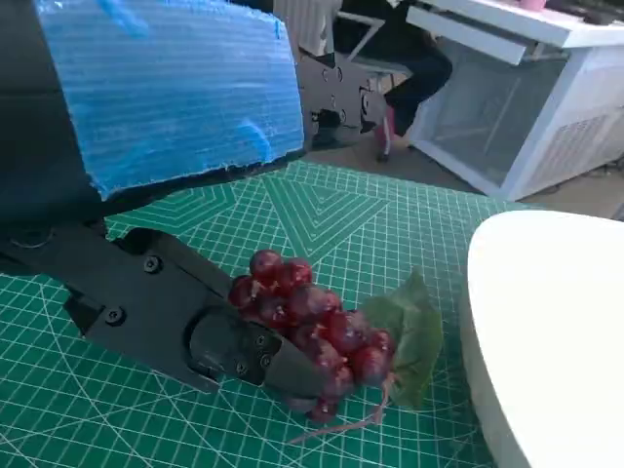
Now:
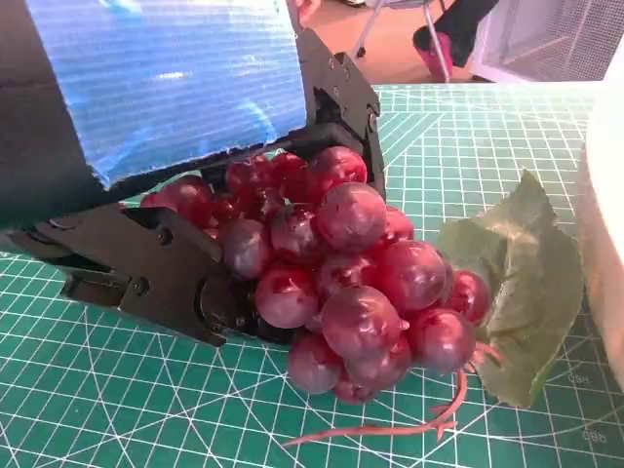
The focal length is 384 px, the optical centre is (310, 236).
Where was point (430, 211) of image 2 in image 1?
[377, 271]
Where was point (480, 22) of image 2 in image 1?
[420, 103]
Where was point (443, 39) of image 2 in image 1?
[389, 110]
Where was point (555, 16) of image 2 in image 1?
[478, 112]
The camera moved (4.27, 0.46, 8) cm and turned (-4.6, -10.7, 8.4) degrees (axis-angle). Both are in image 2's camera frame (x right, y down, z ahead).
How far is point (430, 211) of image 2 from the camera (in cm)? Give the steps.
In image 1: (377, 271)
Lens distortion: small
Without the rotation = (377, 271) rotated by (4.6, 10.7, -8.4) degrees = (456, 225)
Disparity in x = 456 - 430 = 26 px
Pixels from centre = 456 - 310 = 146 px
Depth = (focal length * move right - pixels from centre * move ahead) / disparity = (384 * 4.27 - 146 * 8) / 26 = (1639.68 - 1168) / 26 = 471.68 / 26 = 18.1 cm
